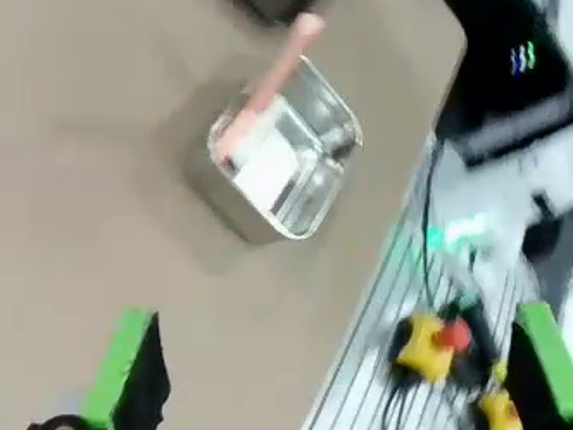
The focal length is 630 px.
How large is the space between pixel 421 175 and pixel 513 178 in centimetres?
16.4

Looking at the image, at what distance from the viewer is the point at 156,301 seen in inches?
19.35

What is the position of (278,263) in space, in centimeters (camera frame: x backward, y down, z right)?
(-59.3, 4.6, -0.8)

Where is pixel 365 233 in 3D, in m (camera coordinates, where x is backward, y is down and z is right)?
(-0.691, 0.022, 0.086)

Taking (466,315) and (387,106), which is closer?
(387,106)

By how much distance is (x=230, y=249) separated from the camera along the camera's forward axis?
0.56 meters

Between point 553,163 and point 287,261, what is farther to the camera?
point 553,163

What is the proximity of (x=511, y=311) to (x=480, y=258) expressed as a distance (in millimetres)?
187

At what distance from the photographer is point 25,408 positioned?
0.39 m

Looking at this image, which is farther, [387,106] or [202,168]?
[387,106]

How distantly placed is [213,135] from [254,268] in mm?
132

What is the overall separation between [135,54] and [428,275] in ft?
2.08

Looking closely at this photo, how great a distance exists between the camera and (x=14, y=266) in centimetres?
42.0

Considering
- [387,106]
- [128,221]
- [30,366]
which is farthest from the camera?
[387,106]

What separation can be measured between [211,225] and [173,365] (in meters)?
0.13

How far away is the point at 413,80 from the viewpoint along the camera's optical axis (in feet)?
2.83

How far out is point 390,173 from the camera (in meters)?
0.76

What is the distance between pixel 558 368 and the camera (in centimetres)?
11.1

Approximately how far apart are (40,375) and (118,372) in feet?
1.08

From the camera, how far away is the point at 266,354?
0.55 meters

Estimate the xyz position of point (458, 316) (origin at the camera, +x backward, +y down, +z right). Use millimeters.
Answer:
(-985, 169, 276)

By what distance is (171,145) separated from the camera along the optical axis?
547 mm

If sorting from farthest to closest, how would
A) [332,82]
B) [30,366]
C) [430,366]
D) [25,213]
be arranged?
[430,366] → [332,82] → [25,213] → [30,366]
